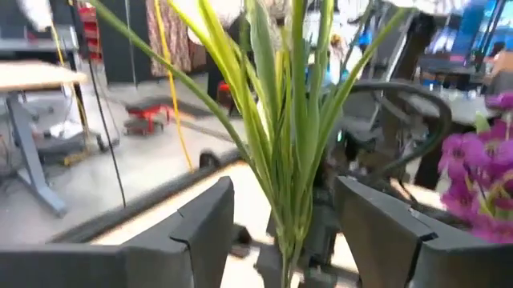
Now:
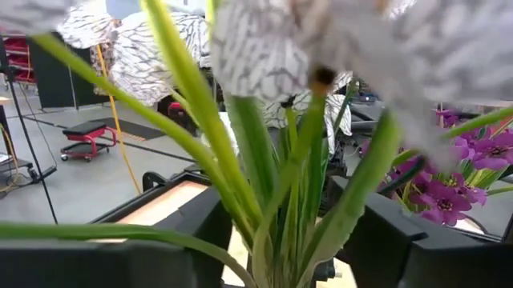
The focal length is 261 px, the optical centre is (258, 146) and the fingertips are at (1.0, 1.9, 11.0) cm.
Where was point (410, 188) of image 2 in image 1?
[496, 191]
